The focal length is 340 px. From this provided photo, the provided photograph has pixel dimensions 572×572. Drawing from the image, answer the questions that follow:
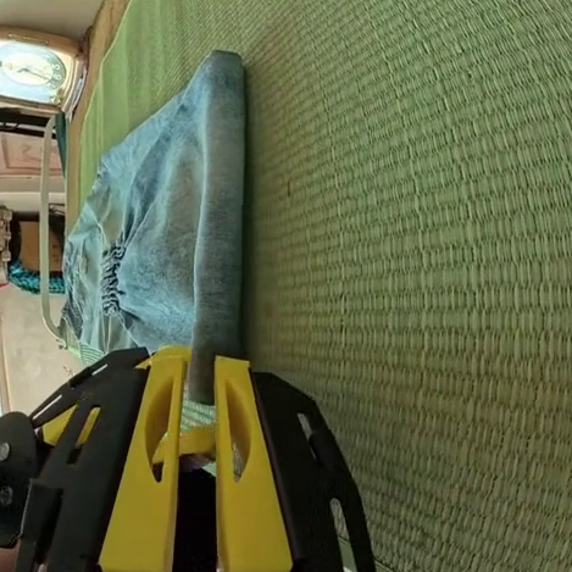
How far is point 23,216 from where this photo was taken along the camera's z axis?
8.240 ft

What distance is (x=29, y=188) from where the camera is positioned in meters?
2.189

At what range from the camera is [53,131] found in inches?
50.07

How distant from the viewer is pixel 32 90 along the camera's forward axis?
103.6 cm
